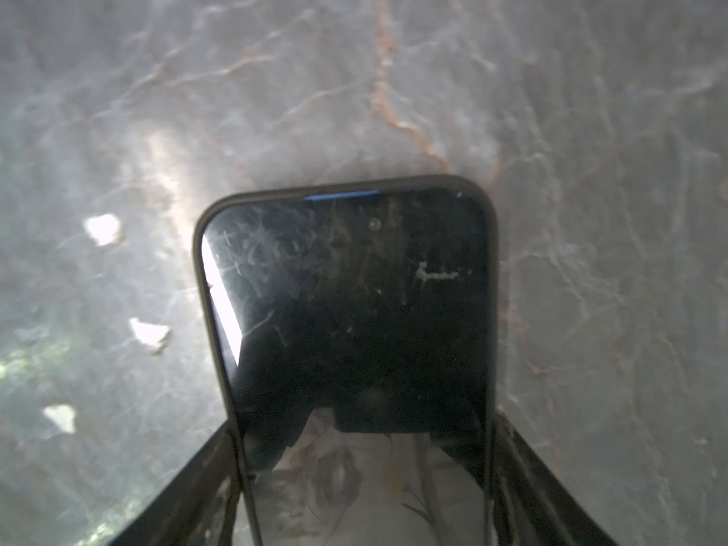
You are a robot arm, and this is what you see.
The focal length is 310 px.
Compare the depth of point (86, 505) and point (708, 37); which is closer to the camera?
Point (708, 37)
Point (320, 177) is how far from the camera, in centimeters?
8.1 cm
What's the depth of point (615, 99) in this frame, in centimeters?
7.8 cm
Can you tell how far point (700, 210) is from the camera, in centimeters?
8.5 cm
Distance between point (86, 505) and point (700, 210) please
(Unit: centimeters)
20.7 cm
